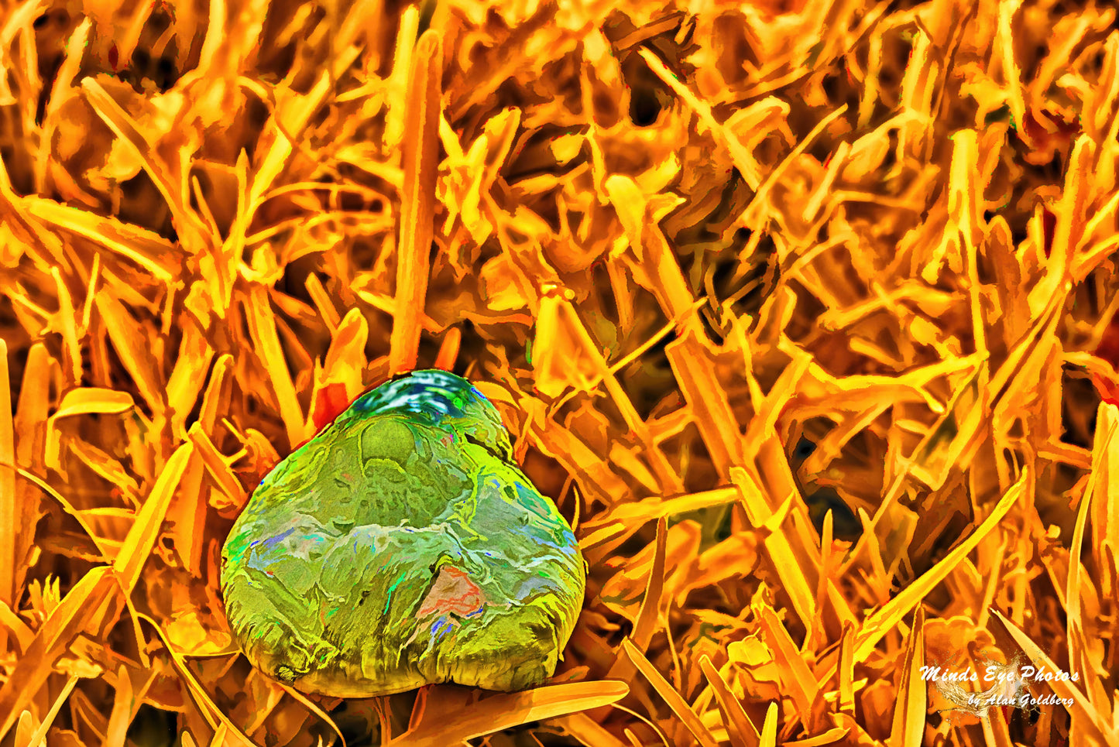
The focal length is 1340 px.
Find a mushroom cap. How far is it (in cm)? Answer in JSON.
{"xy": [403, 551], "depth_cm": 15.8}
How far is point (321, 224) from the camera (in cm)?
18.2
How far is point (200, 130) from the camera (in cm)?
18.3
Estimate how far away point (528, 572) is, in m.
0.160
